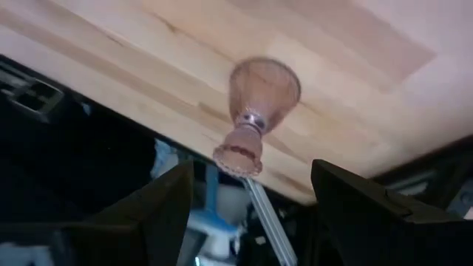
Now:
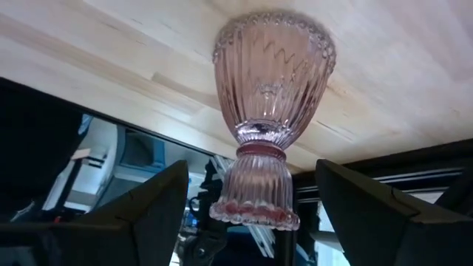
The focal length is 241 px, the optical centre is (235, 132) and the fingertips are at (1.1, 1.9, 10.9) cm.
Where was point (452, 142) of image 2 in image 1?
[428, 154]
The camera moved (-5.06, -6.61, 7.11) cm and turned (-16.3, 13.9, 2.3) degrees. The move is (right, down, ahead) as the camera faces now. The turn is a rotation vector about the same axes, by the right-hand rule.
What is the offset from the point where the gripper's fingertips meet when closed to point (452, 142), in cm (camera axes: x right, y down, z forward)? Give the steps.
In image 1: (428, 154)
Lens distortion: small
Corrected for the turn = (428, 154) rotated by (16.3, -13.9, -2.3) degrees = (348, 80)
Shift in x = 348 - 452 = -104 px
Pixels from centre = 348 - 235 = 113 px
Depth = (focal length * move right - pixels from centre * move ahead) / shift = (241 * (-5.06) - 113 * 7.11) / (-104) = (-1219.46 - 803.43) / (-104) = -2022.89 / (-104) = 19.5 cm
Right of the camera: about 17.8 cm
Down from the camera: about 0.8 cm
From the fingertips = (right, down, depth) - fingertips = (17.8, 0.8, 19.5) - (1.1, 1.9, 10.9) = (16.7, -1.1, 8.6) cm
Would the fingertips close on that exact spot? no
